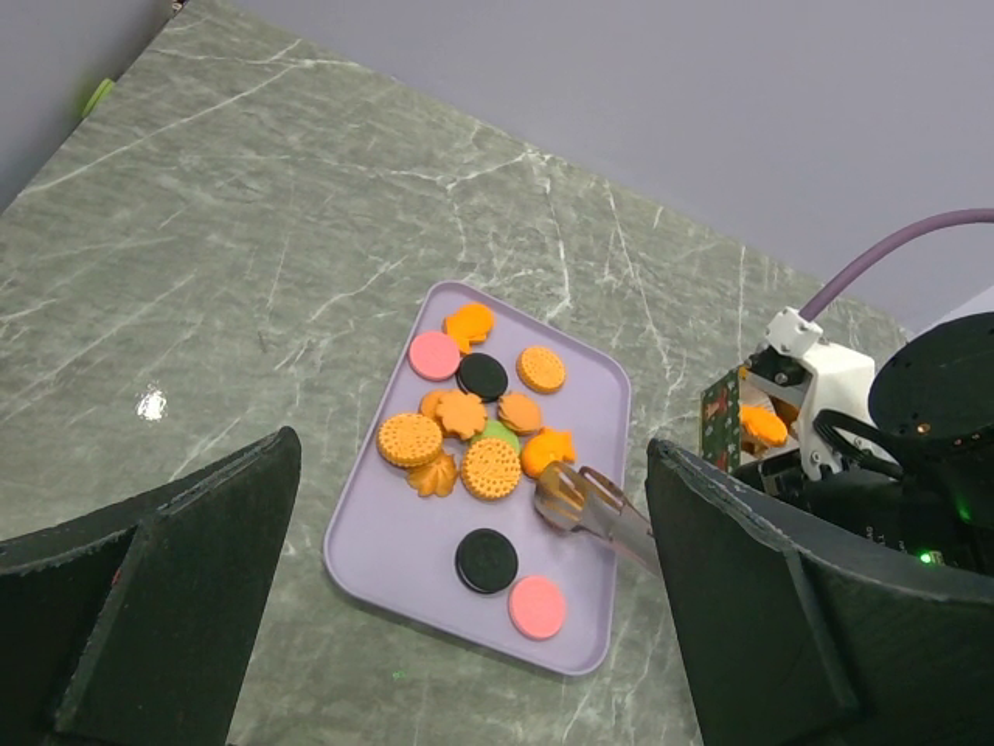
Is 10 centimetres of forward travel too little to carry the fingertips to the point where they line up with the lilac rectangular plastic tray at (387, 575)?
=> No
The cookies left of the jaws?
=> Yes
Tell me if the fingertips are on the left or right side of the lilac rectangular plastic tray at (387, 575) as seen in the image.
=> right
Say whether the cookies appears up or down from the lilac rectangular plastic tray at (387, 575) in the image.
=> up
